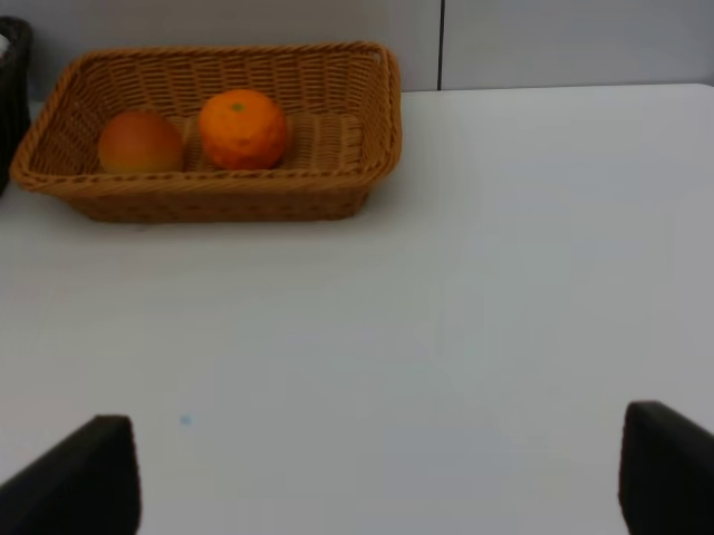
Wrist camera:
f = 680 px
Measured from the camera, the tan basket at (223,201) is 20.9 inches away.
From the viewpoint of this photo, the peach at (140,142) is 21.7 inches away.
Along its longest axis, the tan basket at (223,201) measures 12.0 inches.
